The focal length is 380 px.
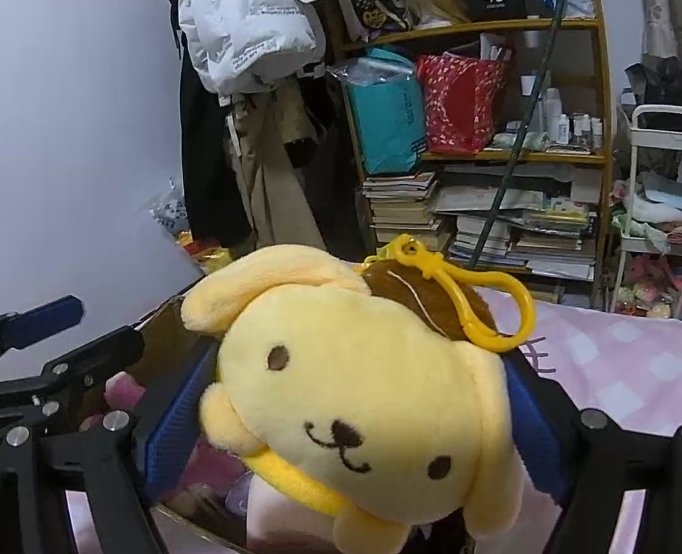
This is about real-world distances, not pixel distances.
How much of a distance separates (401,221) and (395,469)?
3.367 ft

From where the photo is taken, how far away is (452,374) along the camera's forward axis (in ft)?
0.30

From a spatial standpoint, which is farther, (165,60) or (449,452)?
(165,60)

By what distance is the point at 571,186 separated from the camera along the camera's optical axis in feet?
2.83

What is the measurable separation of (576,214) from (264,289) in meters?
0.98

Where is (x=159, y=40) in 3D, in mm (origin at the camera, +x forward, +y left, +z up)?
(1004, 625, 772)

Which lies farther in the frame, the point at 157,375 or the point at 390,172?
the point at 390,172

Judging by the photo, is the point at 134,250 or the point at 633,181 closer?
the point at 633,181

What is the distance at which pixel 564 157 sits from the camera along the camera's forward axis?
76.4 centimetres

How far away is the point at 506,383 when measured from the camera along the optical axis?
94 mm

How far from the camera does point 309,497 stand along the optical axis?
0.09 metres

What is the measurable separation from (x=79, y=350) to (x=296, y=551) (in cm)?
14.3

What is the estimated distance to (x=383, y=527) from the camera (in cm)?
8.6

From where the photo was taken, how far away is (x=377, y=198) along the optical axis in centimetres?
106.6

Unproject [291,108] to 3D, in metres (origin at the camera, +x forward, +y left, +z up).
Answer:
(1.036, 0.147, 0.487)

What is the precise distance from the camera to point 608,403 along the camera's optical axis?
0.808 ft

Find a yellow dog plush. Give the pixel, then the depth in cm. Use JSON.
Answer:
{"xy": [357, 404], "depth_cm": 8.6}

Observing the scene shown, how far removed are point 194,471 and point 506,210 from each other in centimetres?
95.6
